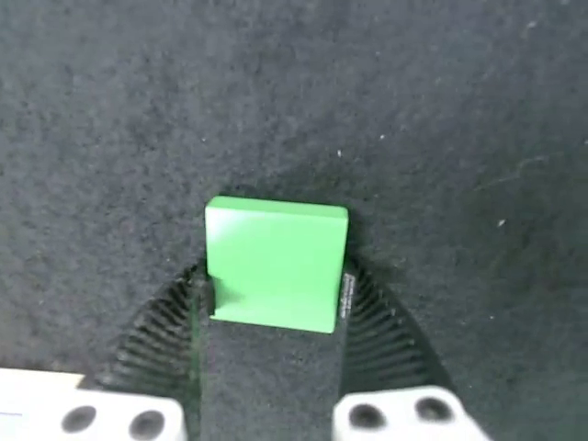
* **farther from camera (the point at <363, 227> vs the point at <364, 352>):** the point at <363, 227>
* **the green square at <274, 261> observed depth:** 10.8cm
* **greater camera distance (the point at <279, 369>, the point at <173, 132>):** the point at <279, 369>
* **the point at <517, 88> range from camera:** 9.9cm
* **the green square at <274, 261> / the point at <363, 227> distance:** 2.7cm
* **sensor-to-point at <394, 266> distance:** 12.1cm
